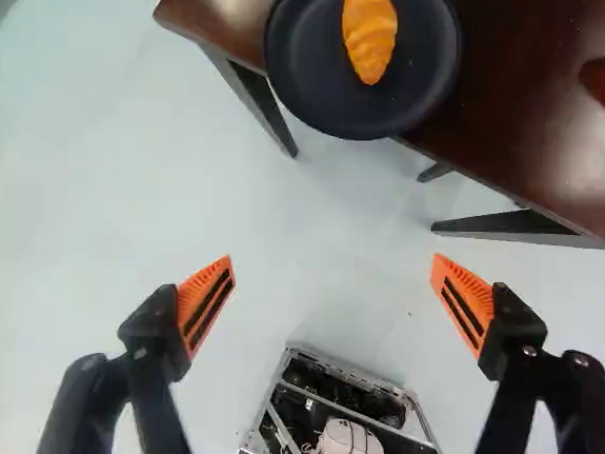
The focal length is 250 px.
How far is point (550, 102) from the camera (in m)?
0.329
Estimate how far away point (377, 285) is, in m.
1.011
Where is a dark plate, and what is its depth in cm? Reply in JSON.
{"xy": [307, 80], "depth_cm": 33.4}
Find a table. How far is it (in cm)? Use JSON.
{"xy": [490, 105], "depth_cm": 33.1}
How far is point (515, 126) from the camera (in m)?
0.328
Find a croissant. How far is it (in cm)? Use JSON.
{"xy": [369, 31], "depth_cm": 29.0}
